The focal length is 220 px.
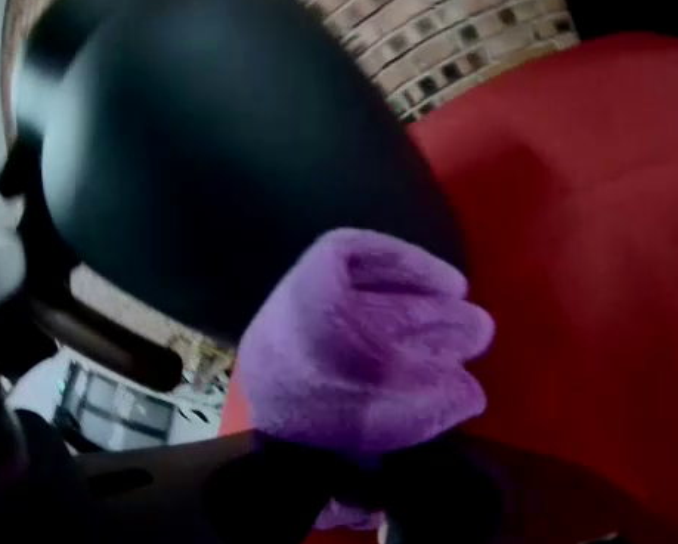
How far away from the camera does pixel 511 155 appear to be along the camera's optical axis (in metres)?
0.142

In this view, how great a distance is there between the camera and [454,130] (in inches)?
8.97

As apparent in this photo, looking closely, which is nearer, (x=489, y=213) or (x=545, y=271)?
(x=545, y=271)

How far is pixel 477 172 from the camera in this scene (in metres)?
0.161

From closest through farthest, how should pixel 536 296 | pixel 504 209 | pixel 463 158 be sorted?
pixel 536 296
pixel 504 209
pixel 463 158

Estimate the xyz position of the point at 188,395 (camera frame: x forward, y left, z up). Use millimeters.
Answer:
(1677, 1423, -1100)

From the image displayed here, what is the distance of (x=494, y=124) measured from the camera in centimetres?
18.0

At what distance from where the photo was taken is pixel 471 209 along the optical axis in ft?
0.475

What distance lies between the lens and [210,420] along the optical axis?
70.54 inches

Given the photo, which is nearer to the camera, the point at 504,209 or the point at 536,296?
the point at 536,296

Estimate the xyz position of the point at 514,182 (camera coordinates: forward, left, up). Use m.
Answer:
(0.127, -0.122, 0.067)

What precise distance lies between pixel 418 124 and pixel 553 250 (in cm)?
32.3

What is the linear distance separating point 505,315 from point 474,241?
56mm

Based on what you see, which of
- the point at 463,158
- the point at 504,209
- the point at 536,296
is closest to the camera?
the point at 536,296

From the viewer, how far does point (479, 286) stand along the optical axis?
0.361 feet

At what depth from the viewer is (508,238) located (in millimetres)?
111

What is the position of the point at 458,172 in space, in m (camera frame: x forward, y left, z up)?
(0.179, -0.106, 0.093)

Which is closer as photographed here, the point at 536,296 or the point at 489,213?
the point at 536,296

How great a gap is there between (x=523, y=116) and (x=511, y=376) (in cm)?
23.9

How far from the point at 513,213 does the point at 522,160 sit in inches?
2.33

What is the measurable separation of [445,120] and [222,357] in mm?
1636

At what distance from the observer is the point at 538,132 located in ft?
0.431

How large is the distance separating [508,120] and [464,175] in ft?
0.301
